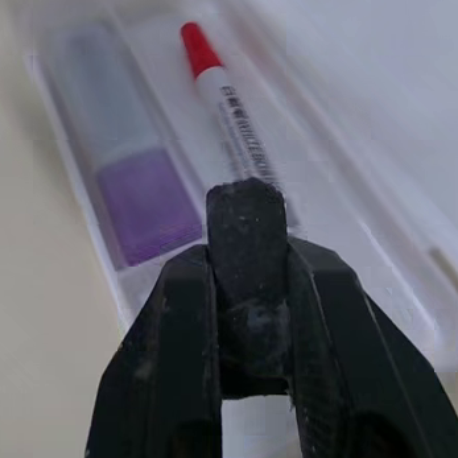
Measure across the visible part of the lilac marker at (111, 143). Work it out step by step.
Real span ≈ 2.6 cm
Endpoints: (86, 154), (153, 127)
Apparent span = √((153 − 86)² + (154 − 127)²) = 72 px
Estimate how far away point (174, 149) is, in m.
0.193
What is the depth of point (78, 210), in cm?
18.3
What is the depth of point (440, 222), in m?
0.161
